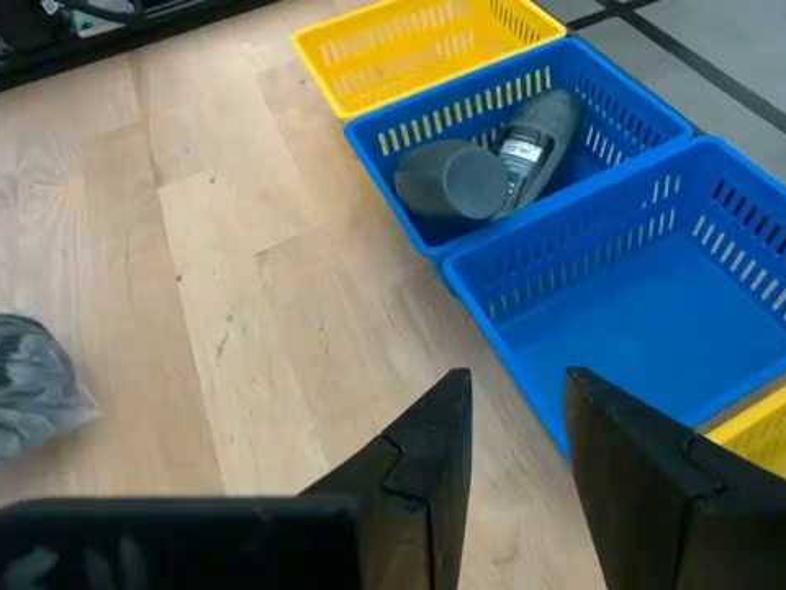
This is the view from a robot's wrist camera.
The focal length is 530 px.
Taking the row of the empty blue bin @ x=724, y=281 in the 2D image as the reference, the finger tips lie below it.
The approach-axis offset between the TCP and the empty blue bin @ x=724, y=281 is 0.167 m.
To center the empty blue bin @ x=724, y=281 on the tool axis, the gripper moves 0.125 m to the right and 0.033 m down.
